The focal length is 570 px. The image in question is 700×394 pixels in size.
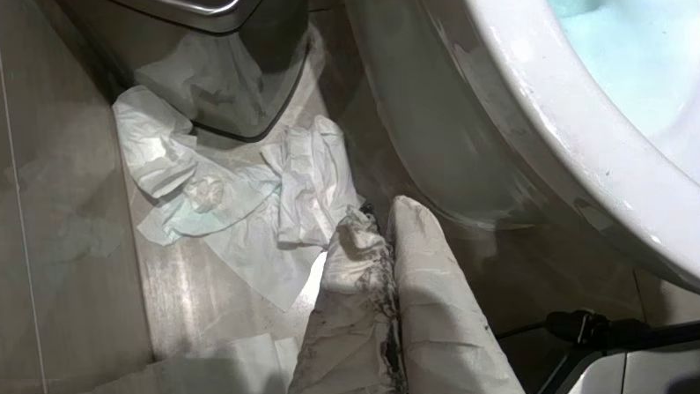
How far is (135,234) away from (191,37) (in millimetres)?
298

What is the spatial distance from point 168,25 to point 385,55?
290mm

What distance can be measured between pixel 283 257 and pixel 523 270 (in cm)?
30.5

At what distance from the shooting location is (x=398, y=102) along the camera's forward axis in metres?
0.704

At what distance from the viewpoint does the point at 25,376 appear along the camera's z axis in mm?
378

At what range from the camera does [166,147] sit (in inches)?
27.03

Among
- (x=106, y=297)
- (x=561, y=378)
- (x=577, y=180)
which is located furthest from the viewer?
(x=106, y=297)

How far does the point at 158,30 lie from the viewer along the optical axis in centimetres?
49.5

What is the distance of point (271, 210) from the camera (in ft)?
2.295

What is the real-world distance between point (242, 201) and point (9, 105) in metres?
0.298

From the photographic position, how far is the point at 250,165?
2.348 ft

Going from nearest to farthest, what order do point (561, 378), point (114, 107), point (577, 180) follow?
point (577, 180), point (561, 378), point (114, 107)

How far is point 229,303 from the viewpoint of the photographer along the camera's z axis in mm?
681

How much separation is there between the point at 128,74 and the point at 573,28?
0.467m

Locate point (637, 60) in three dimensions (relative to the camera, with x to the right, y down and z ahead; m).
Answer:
(0.250, -0.118, 0.518)

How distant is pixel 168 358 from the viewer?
0.661m

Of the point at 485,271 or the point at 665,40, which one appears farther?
the point at 485,271

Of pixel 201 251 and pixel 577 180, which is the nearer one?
pixel 577 180

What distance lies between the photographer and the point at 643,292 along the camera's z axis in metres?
0.723

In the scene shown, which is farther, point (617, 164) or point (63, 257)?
point (63, 257)

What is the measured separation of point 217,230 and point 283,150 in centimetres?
12.8

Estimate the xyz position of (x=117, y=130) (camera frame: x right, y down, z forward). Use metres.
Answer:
(-0.288, -0.081, 0.700)

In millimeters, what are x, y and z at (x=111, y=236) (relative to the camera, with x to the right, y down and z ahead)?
(-263, 44, 611)
